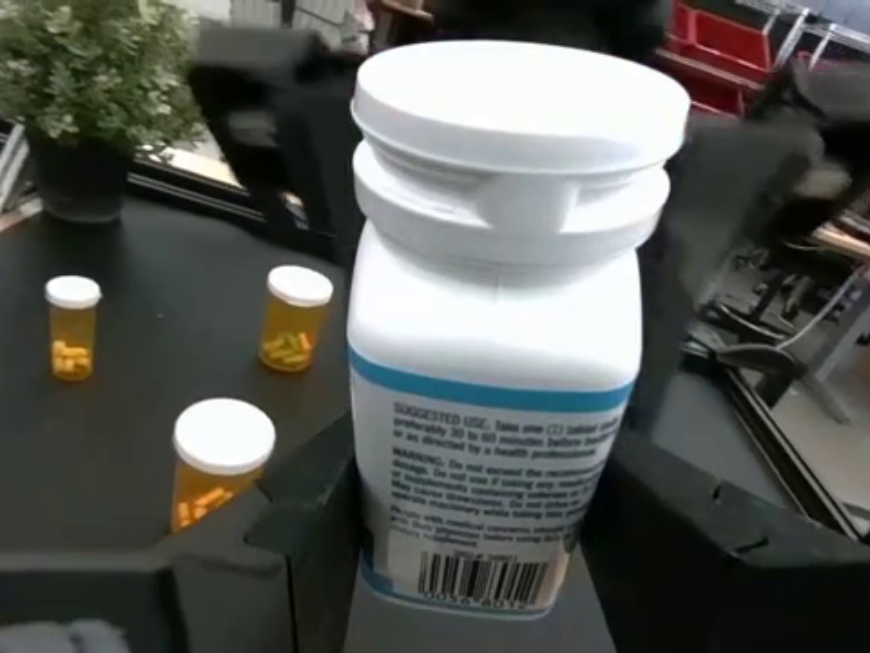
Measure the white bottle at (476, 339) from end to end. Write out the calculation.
True size ≈ 8.3 cm
Edge pixels: (427, 606), (532, 44)
Size in pixels = √((532 − 427)² + (606 − 44)²) = 572 px
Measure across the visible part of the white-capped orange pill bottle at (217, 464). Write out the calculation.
True size ≈ 3.8 cm
Edge pixels: (177, 463), (262, 467)
Size in pixels = √((262 − 177)² + (467 − 463)²) = 85 px
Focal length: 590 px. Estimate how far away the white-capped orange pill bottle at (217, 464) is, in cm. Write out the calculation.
Depth = focal length × true size / size in pixels = 590 × 3.8 / 85 = 26.4 cm
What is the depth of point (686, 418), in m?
0.548
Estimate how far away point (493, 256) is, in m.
0.065
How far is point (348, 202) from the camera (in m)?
0.143
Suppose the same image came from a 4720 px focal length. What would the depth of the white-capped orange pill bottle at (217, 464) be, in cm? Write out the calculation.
Depth = focal length × true size / size in pixels = 4720 × 3.8 / 85 = 211.0 cm
